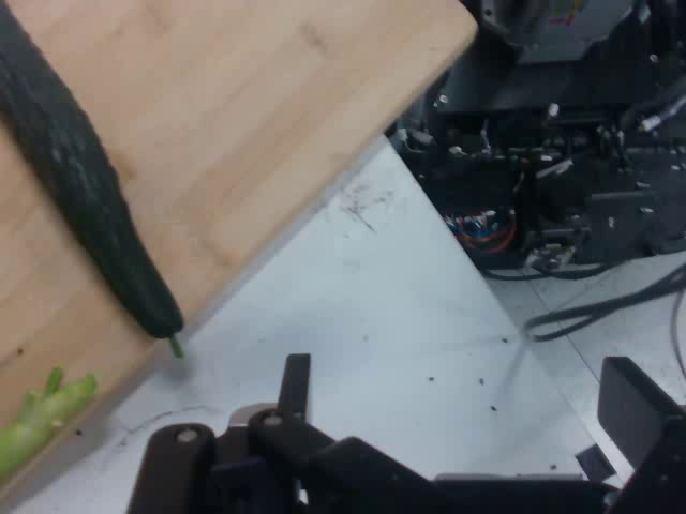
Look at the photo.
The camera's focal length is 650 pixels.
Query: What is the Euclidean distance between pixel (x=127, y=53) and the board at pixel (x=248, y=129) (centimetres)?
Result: As the crow flies, pixel (x=127, y=53) to the board at pixel (x=248, y=129) is 7.8 cm.
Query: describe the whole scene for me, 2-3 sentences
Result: A wooden cutting board sits on a white tabletop, with a long dark green cucumber and part of a lighter green vegetable stalk on it. Black gripper parts show along the bottom edge. At the upper right, past the table edge, there's dark machinery with exposed wiring and cables over a light tiled floor.
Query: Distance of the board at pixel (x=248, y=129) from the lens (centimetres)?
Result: The board at pixel (x=248, y=129) is at a depth of 34.7 cm.
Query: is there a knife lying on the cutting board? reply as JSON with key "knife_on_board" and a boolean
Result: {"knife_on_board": false}
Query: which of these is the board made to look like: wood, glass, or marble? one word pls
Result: Wood
